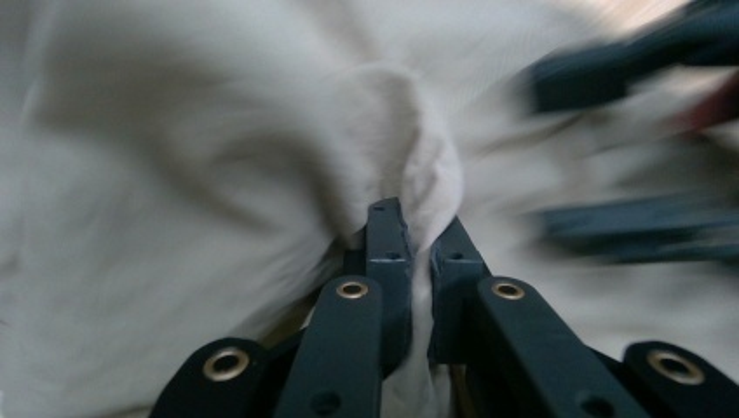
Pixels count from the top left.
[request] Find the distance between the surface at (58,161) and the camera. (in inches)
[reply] 3.6 in
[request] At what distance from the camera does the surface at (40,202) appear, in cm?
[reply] 9.0 cm
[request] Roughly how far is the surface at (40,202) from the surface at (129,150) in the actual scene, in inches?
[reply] 0.9 in
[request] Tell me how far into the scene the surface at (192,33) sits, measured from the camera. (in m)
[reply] 0.103 m
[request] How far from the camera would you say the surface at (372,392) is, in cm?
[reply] 4.9 cm
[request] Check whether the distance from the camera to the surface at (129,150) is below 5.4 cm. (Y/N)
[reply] N
